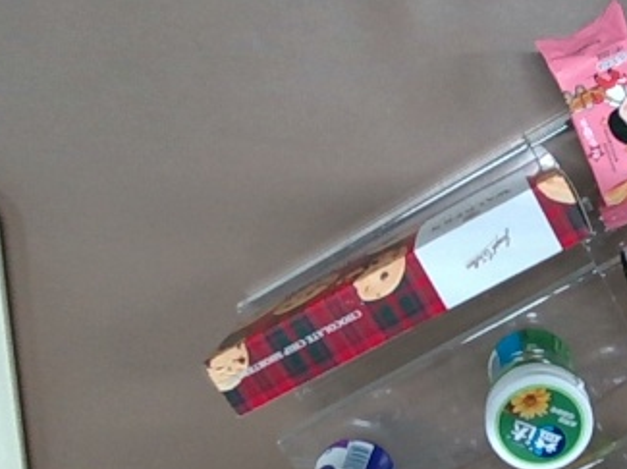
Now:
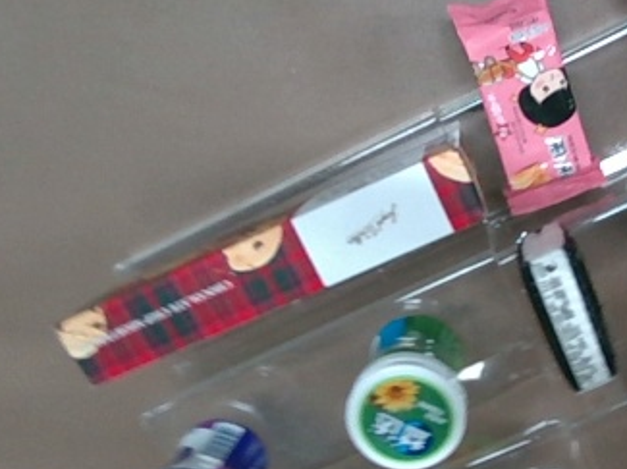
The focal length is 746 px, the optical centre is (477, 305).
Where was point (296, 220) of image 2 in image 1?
[418, 251]
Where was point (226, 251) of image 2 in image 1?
[356, 284]
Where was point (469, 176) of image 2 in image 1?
[574, 198]
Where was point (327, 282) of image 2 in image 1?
[448, 305]
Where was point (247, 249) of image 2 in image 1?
[375, 280]
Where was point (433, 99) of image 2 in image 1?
[519, 126]
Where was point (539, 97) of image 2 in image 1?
out of view
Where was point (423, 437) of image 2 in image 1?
[556, 440]
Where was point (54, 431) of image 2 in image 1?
[184, 461]
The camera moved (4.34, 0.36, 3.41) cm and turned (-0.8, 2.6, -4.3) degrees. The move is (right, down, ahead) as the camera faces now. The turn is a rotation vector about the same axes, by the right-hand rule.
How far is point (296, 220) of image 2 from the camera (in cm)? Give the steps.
Same point in image 1: (418, 251)
Lens distortion: small
Corrected for the turn = (418, 251) rotated by (0.8, -2.6, 4.3) degrees = (388, 235)
Disparity in x = 388 − 296 = 92 px
Pixels from centre = 388 − 477 = -89 px
Depth = (focal length × move right − pixels from centre × move ahead) / disparity = (746 × 4.34 − (-89) × 3.41) / 92 = (3237.64 − (-303.49)) / 92 = 3541.13 / 92 = 38.5 cm
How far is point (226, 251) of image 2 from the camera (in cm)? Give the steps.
Same point in image 1: (356, 284)
Lens distortion: small
Corrected for the turn = (356, 284) rotated by (0.8, -2.6, 4.3) degrees = (323, 263)
Disparity in x = 323 − 226 = 97 px
Pixels from centre = 323 − 477 = -154 px
Depth = (focal length × move right − pixels from centre × move ahead) / disparity = (746 × 4.34 − (-154) × 3.41) / 97 = (3237.64 − (-525.14)) / 97 = 3762.78 / 97 = 38.8 cm
